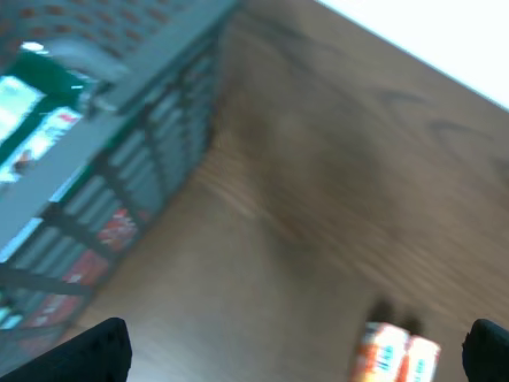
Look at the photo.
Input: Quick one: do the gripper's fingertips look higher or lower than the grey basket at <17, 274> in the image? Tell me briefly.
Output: In the image, the gripper's fingertips appear lower than the grey basket at <17, 274>.
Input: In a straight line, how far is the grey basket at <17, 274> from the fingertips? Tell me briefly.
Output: Something like 203 millimeters.
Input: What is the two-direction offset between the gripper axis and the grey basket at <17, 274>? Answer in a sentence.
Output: Shift 162 millimeters to the left and 59 millimeters down.
